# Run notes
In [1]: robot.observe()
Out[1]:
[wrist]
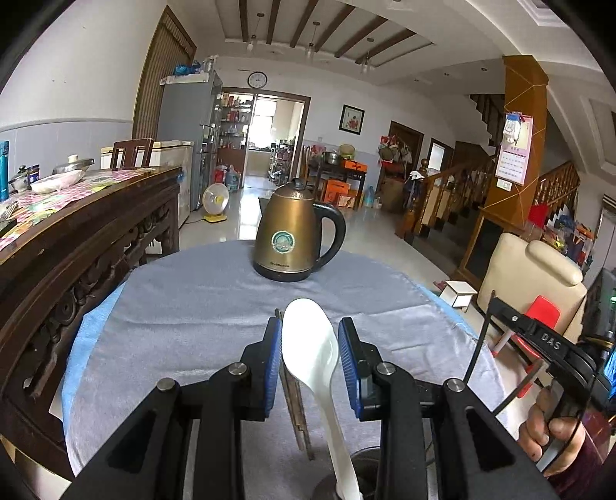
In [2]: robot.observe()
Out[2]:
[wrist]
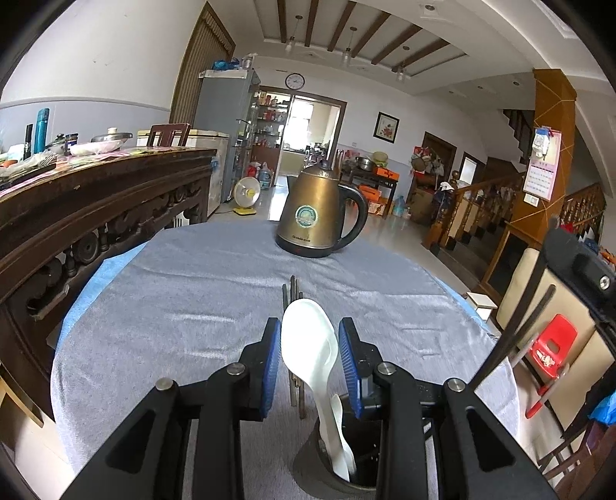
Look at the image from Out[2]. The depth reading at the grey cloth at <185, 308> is 32.7 centimeters.
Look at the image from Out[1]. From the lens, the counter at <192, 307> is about 41.5 centimeters away.
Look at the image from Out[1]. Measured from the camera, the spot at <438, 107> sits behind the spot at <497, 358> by 285.0 centimeters.
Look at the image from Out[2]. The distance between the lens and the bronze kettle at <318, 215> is 54.4 centimeters.
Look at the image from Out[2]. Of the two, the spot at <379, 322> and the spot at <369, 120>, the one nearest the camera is the spot at <379, 322>.
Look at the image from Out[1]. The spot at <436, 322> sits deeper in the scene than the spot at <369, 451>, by 35.7 centimeters.
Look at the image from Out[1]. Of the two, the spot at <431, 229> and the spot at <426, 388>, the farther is the spot at <431, 229>.
